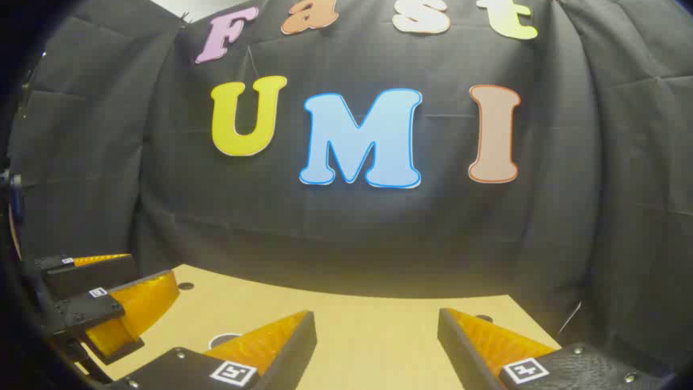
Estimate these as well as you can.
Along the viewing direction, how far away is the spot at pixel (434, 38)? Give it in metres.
approx. 0.579 m

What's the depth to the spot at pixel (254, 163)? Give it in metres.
approx. 0.774 m

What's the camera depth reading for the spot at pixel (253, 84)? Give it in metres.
approx. 0.745 m

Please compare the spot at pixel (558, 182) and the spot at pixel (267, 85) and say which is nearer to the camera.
the spot at pixel (558, 182)

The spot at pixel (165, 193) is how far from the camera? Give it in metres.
approx. 0.824 m

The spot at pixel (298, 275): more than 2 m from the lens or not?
no

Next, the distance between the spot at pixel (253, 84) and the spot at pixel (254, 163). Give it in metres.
approx. 0.295 m

